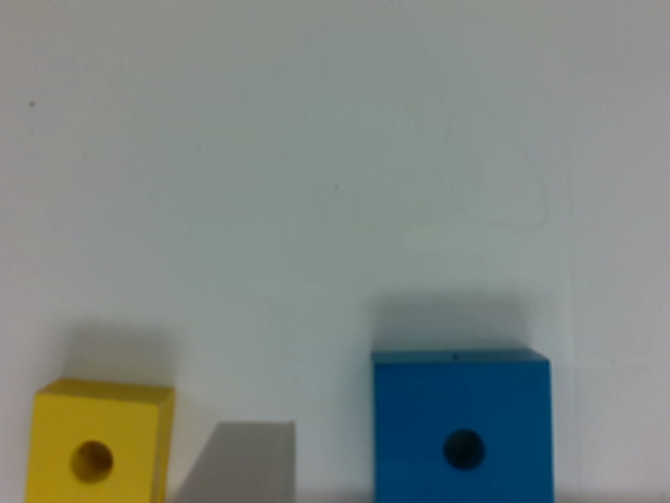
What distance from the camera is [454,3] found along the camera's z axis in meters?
0.336

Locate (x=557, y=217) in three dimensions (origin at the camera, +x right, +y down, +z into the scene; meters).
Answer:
(0.096, -0.014, 0.340)

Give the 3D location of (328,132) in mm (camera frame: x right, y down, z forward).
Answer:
(-3, -51, 338)

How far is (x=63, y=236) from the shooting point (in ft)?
1.111

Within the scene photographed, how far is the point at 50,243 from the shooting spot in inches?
13.34

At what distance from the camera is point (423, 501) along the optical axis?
12.45 inches

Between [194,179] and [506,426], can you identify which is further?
[194,179]

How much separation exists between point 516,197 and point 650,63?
8.0cm

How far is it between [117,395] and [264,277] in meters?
0.076

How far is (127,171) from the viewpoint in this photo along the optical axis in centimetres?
33.8

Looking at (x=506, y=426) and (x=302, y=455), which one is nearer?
(x=506, y=426)

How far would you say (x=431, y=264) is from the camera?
0.340 meters

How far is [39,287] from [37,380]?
0.130 ft

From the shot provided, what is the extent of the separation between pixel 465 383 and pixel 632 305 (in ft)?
0.282

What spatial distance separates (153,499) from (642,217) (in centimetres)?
23.5

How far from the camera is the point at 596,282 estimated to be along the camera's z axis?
341 mm

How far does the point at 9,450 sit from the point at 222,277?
4.61 inches

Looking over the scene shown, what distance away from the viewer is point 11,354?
0.340 metres

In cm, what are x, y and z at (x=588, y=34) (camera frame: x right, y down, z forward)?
(10.8, -9.2, 33.7)

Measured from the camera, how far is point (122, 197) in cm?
33.8
